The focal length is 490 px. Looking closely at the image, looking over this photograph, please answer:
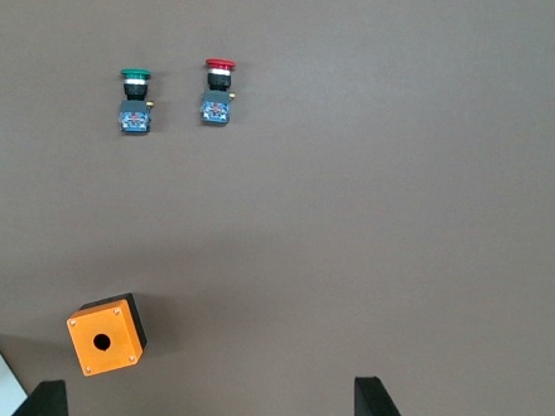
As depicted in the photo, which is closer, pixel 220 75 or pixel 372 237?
pixel 220 75

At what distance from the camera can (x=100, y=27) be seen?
611mm

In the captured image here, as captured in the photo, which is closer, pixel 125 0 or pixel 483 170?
pixel 125 0

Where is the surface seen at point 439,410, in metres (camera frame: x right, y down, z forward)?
(0.228, 0.287, 0.703)

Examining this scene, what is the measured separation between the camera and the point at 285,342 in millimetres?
677

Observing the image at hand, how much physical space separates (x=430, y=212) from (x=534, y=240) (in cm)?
14.7

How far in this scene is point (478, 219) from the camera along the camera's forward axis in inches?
26.41

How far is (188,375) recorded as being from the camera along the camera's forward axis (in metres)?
0.675

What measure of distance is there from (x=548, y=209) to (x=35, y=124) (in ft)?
2.264

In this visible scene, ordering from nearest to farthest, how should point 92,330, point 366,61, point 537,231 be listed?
point 92,330, point 366,61, point 537,231

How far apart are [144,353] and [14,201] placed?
0.273 metres

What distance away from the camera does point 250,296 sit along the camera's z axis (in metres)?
0.667

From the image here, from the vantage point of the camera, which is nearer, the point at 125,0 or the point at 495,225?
the point at 125,0

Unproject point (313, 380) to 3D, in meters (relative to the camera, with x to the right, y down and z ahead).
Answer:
(0.049, 0.241, 0.687)

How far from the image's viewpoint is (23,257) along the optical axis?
641 millimetres

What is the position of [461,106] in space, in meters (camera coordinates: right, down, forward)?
(0.237, -0.132, 0.650)

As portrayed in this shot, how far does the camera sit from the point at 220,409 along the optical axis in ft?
2.245

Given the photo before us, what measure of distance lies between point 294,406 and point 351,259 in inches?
8.89

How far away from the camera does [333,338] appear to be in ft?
2.232

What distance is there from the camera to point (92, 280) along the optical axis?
0.650 metres

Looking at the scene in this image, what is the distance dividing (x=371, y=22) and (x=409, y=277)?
34.0 centimetres

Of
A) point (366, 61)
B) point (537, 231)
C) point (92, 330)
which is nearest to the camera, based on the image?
point (92, 330)

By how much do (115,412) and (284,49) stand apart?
0.552 m
